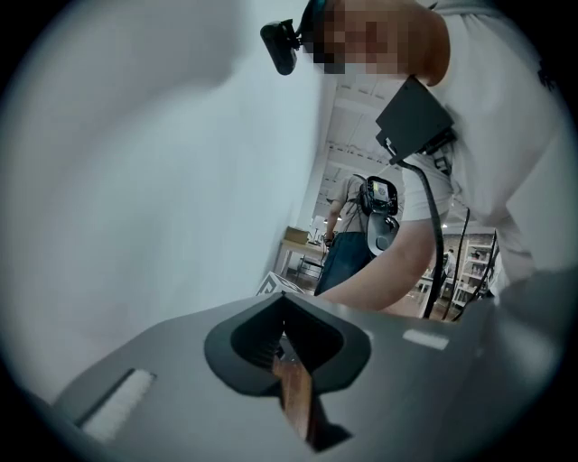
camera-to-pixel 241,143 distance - 9.8 in
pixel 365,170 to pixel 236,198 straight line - 115.4 in
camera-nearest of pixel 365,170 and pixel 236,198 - pixel 236,198
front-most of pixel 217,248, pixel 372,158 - pixel 217,248
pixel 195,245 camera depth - 8.3 in
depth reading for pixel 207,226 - 9.0 in
